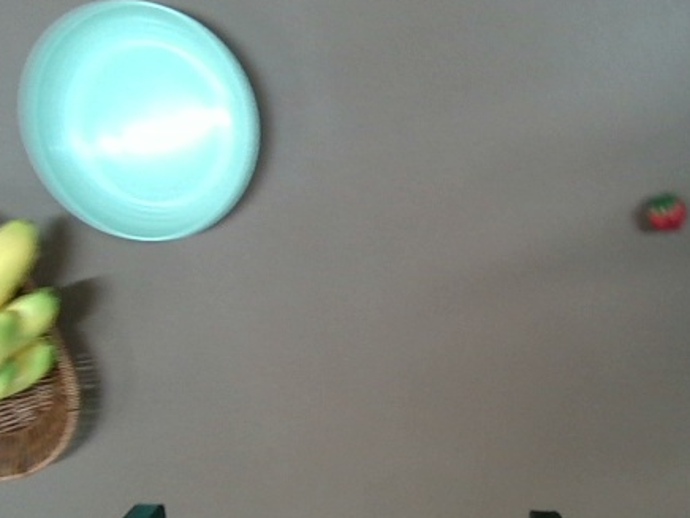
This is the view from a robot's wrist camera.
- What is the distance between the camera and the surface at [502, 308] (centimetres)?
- 57.9 centimetres
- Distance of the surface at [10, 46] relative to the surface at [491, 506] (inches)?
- 24.9 inches
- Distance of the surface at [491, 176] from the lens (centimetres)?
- 55.6 centimetres
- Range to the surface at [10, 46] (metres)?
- 0.570 metres
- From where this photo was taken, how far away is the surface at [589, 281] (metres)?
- 0.567 metres
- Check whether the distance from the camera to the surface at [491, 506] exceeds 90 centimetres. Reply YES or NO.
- NO
